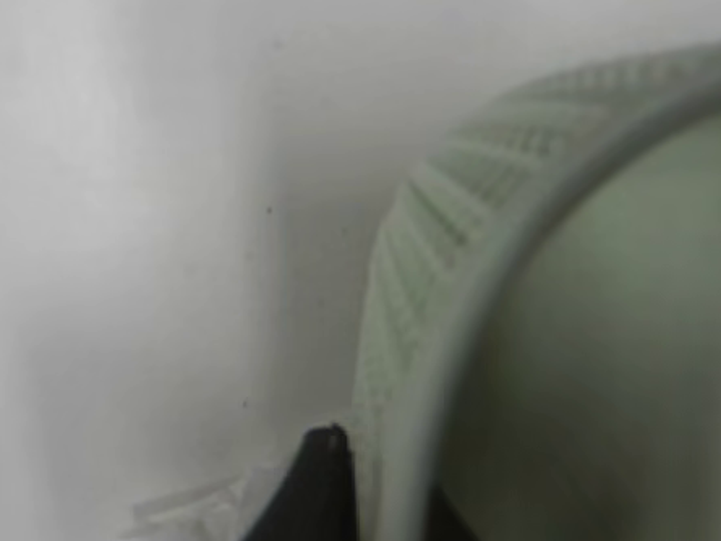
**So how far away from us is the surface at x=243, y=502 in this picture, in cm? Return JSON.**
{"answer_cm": 18.5}

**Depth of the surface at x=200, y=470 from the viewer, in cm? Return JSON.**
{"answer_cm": 18.6}

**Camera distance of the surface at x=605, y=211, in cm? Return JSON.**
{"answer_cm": 16.3}

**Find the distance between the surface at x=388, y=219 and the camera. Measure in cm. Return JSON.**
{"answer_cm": 18.1}

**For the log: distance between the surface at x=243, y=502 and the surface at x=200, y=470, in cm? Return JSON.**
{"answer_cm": 1.3}

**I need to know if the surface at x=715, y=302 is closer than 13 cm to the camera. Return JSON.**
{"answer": false}

